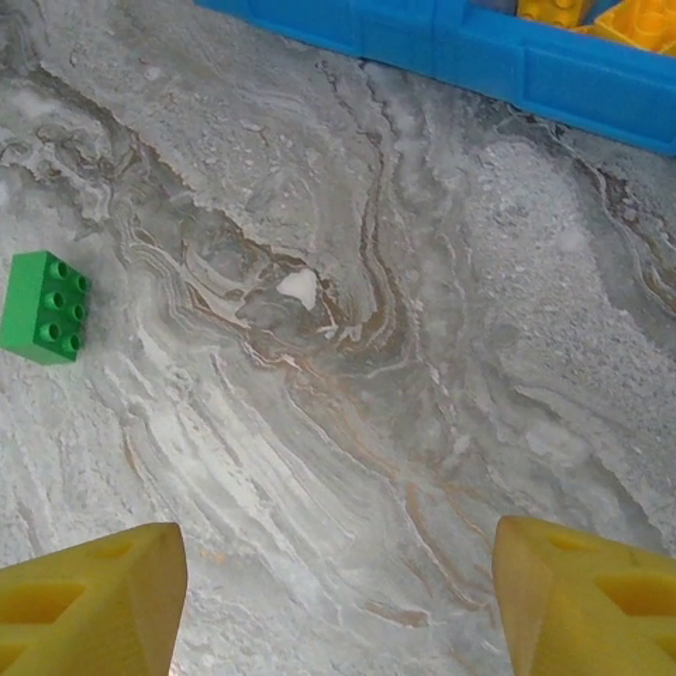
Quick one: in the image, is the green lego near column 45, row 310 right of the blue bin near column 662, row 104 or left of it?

Left.

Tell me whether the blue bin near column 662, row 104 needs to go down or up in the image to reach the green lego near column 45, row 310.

Down.

